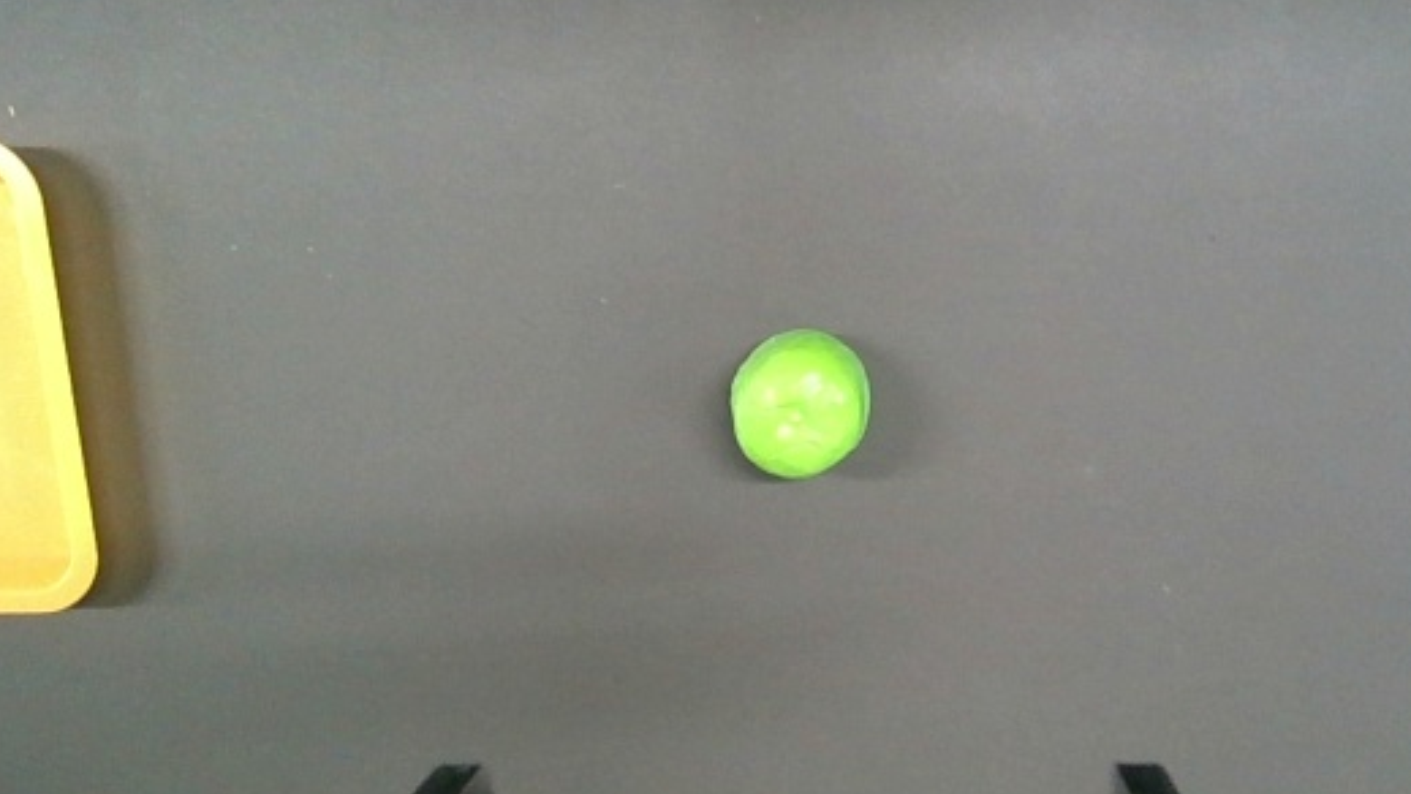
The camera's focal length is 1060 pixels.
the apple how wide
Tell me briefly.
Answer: About 7.3 cm, judging by the image.
